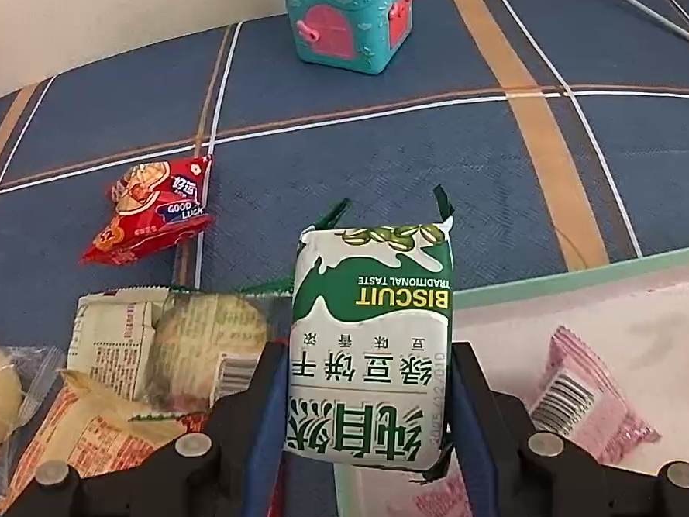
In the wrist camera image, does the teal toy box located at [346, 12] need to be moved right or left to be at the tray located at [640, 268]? right
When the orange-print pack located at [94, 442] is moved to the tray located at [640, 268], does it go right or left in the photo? right
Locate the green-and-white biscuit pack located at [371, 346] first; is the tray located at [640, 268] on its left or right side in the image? right
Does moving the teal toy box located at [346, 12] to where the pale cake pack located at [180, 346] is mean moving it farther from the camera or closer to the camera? closer
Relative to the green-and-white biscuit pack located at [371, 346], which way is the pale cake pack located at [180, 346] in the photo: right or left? left
